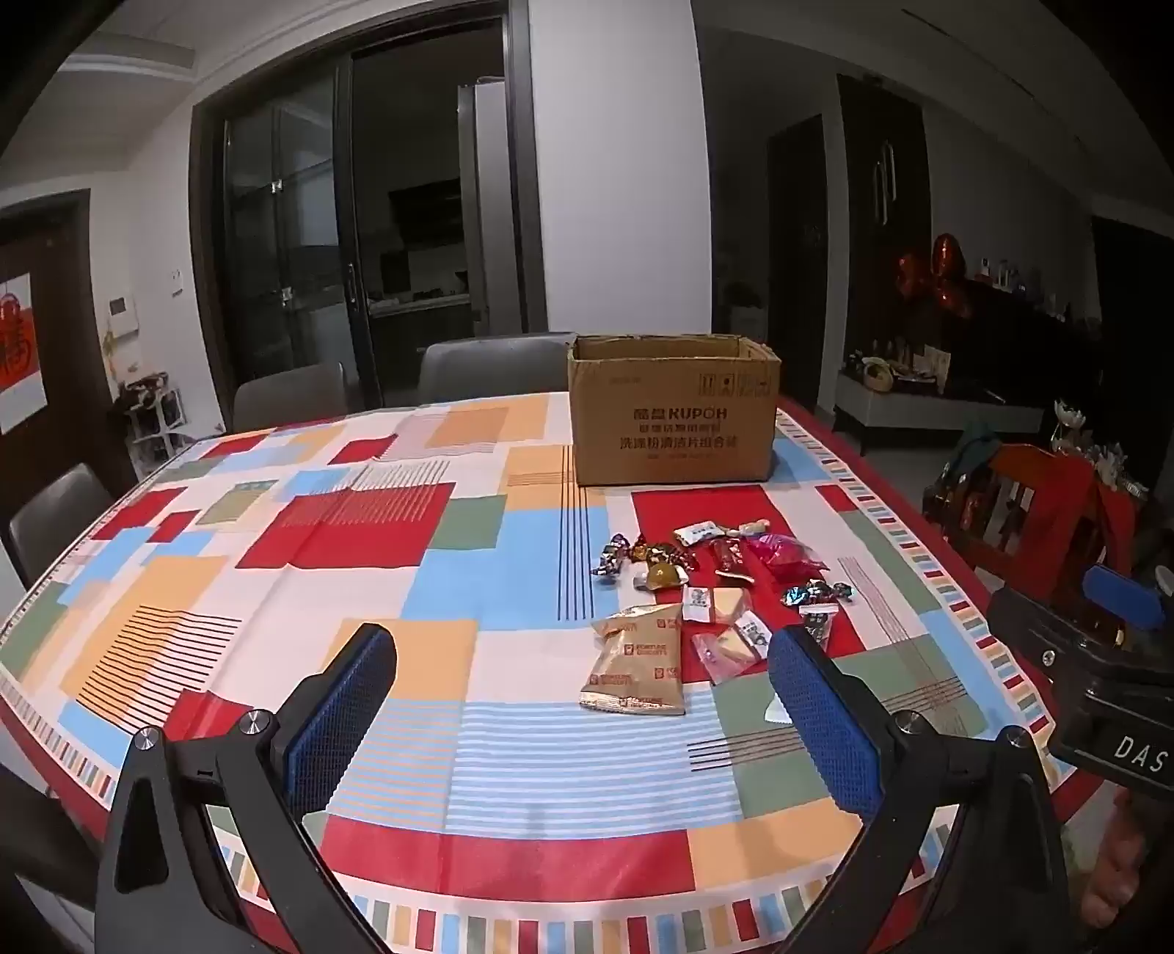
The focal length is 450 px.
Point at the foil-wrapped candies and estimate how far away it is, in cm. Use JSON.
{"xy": [638, 557], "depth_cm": 40.2}
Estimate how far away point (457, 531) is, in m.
0.461
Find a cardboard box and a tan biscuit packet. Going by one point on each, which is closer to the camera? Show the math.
Cardboard box: at (674, 410), depth ≈ 47.2 cm
Tan biscuit packet: at (634, 658), depth ≈ 27.5 cm
Depths: 27.5 < 47.2
Closer to the camera: tan biscuit packet
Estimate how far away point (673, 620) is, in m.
0.293
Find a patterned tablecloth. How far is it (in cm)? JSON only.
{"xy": [219, 587], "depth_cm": 37.9}
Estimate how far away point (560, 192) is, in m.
1.269
